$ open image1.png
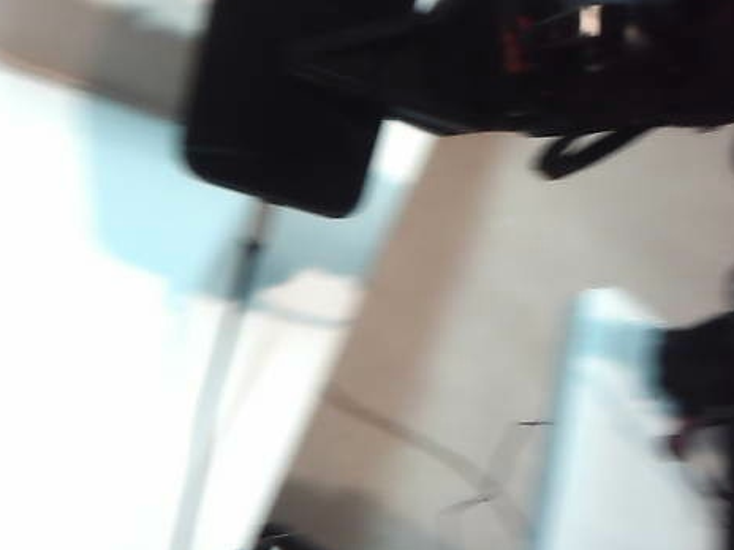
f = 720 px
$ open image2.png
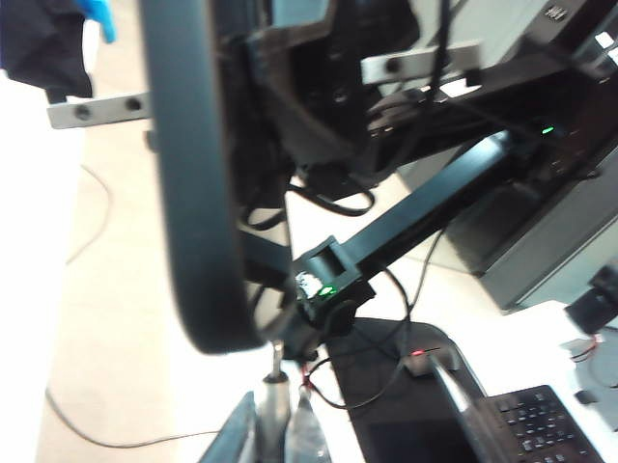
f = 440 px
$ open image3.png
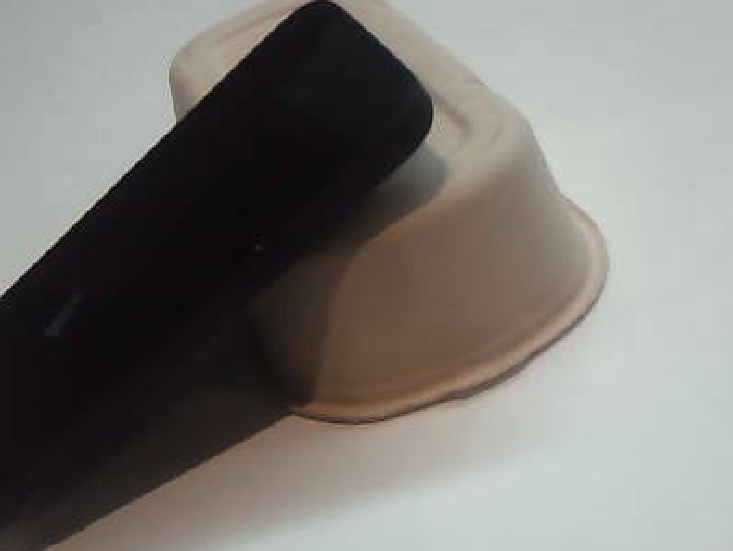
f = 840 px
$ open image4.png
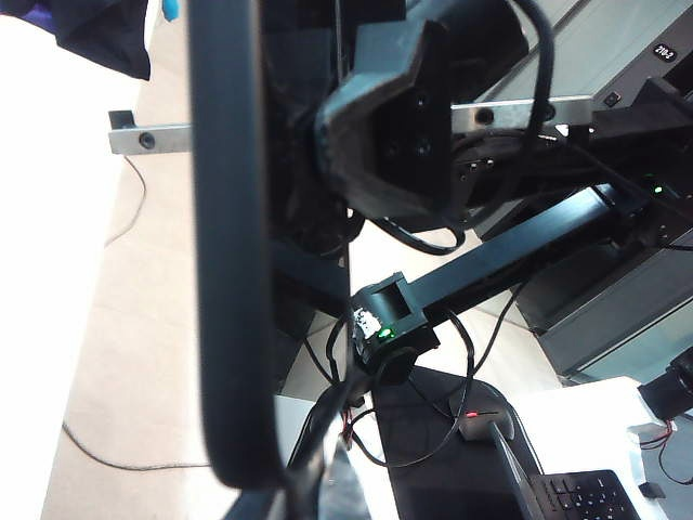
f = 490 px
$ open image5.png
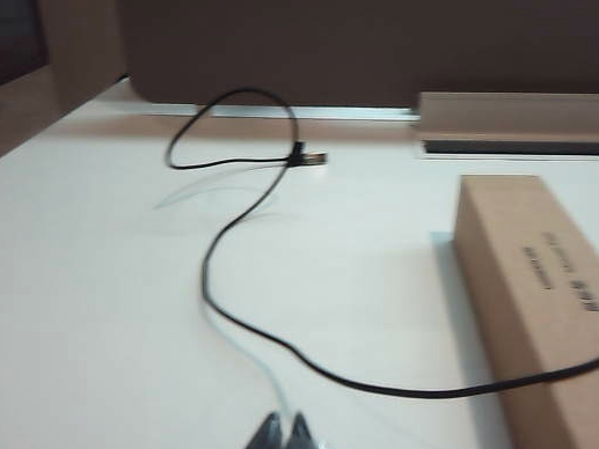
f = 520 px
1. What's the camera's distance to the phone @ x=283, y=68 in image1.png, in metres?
0.28
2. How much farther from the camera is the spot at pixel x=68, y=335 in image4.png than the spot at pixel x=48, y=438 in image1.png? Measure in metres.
0.08
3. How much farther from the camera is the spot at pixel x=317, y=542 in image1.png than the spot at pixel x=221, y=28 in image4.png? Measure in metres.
1.08
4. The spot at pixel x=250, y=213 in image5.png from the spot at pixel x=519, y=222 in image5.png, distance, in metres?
0.26
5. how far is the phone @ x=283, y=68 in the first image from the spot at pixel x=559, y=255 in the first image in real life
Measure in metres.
1.68
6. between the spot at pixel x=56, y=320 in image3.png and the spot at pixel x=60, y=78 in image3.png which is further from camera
spot at pixel x=60, y=78 in image3.png
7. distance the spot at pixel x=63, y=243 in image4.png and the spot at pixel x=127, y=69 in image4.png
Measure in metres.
0.33
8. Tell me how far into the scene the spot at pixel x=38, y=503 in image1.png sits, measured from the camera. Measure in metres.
0.29
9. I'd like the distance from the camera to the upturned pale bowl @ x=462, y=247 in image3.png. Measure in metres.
0.21
